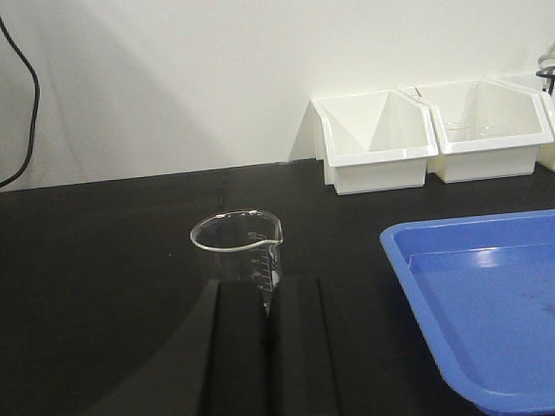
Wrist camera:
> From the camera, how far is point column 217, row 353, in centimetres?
about 8.7 centimetres
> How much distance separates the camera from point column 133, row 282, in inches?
about 20.8 inches
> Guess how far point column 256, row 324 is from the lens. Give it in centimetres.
about 9.5 centimetres
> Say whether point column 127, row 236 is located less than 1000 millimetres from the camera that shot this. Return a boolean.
true
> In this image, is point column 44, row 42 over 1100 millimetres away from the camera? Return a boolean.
false
